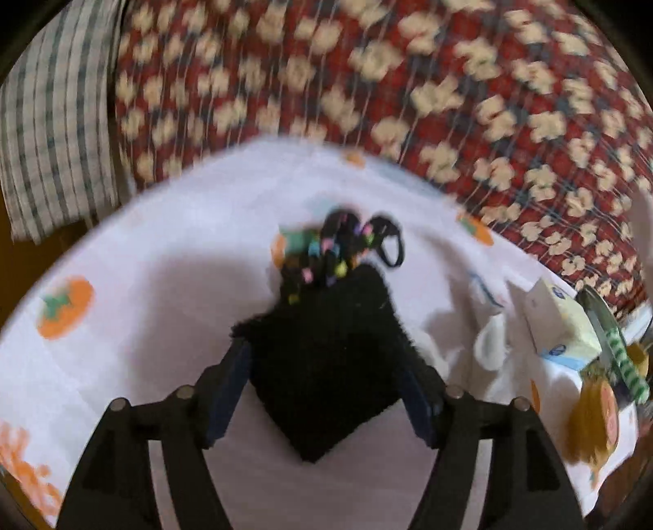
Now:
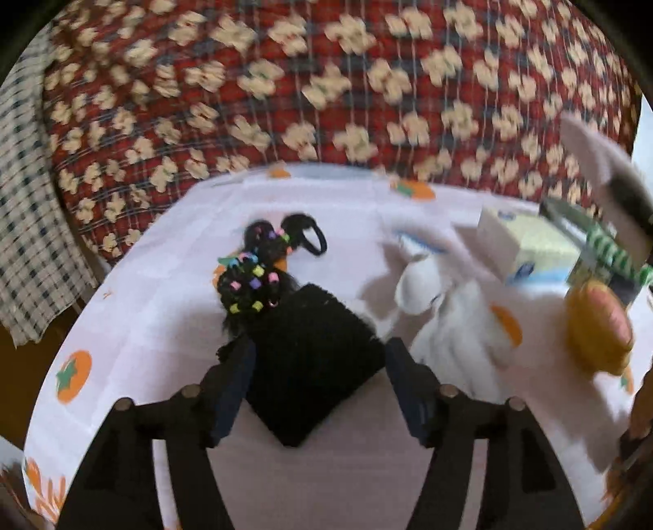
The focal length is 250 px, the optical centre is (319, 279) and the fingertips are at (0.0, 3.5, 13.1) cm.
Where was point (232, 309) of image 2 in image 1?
[290, 298]
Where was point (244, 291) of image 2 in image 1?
[314, 286]
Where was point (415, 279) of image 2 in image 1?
[498, 335]
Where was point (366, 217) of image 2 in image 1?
[432, 241]
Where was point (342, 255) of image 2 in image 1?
[411, 275]
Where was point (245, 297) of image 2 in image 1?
[311, 291]
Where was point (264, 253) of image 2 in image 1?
[345, 248]
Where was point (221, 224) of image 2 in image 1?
[289, 191]
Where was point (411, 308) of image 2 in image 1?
[488, 363]
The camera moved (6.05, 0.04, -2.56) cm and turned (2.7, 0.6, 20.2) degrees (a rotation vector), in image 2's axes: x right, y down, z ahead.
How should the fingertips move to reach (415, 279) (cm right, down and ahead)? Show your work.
Same point in image 1: (498, 335)
Lens distortion: too large to triangulate
Depth by eye ≈ 16.6 cm
Right of the camera ≈ 6.7 cm
Down from the camera ≈ 0.1 cm
From the fingertips = (right, down, depth) - fingertips = (6.7, 0.1, 16.6) - (0.0, 3.5, 13.1) = (6.7, -3.4, 3.5) cm
Between the fingers? no
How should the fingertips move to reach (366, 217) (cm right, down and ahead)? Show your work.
Same point in image 1: (432, 241)
Lens distortion: too large to triangulate
Depth by eye ≈ 32.5 cm
Right of the camera ≈ 6.3 cm
Down from the camera ≈ -8.2 cm
From the fingertips = (right, down, depth) - fingertips = (6.3, -8.2, 32.5) - (0.0, 3.5, 13.1) = (6.3, -11.7, 19.4) cm
Between the fingers? no
